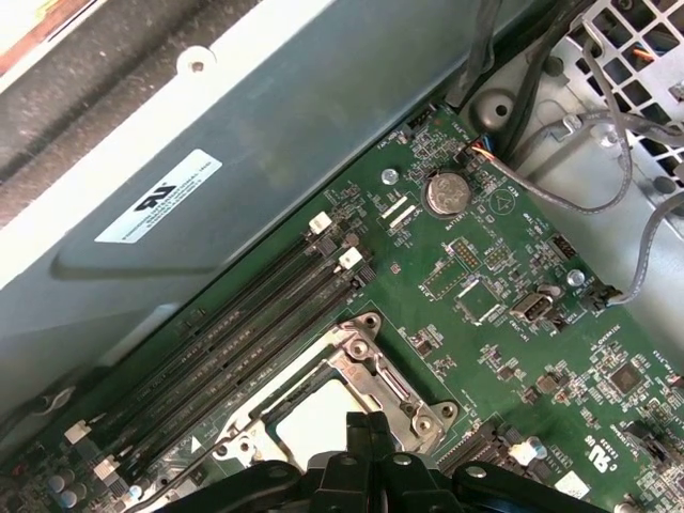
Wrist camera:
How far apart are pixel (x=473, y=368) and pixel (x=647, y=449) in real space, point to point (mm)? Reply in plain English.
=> Straight line: 84 mm.
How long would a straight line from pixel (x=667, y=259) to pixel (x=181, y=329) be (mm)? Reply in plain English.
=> That's roughly 248 mm.
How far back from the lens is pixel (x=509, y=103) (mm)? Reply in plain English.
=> About 216 mm.
